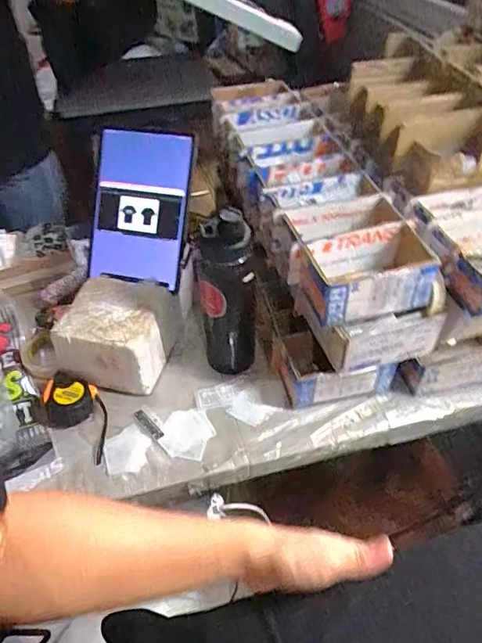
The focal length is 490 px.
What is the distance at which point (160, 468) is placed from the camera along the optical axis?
674 millimetres

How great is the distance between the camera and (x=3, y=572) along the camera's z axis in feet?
1.090

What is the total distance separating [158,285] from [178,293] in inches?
1.38

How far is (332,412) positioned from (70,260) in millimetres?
547

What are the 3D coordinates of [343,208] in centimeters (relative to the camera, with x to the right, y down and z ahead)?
(15.1, -16.6, 71.7)

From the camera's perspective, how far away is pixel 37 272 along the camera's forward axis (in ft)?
2.961

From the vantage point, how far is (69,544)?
35.8cm

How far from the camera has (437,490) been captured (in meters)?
1.307

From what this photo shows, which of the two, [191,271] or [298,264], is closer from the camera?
[298,264]

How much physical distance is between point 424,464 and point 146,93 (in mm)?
1845

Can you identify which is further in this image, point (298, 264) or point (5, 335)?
point (5, 335)

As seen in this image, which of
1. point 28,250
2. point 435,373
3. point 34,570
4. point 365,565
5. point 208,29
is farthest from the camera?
point 208,29

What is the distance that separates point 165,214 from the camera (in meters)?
0.785

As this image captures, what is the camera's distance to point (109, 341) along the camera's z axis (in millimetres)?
688

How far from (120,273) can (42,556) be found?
526 mm

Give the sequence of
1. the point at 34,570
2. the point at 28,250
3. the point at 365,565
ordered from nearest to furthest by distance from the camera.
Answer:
the point at 34,570 < the point at 365,565 < the point at 28,250

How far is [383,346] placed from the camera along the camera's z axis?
2.165 ft

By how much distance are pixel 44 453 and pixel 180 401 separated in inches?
8.08

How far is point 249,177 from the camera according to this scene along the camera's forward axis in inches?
32.10

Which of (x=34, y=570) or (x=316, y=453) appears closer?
(x=34, y=570)

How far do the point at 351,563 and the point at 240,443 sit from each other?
299 millimetres

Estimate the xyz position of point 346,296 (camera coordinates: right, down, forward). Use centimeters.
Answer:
(13.0, -3.1, 60.4)

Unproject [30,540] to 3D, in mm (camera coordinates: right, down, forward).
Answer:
(-148, 154, 343)
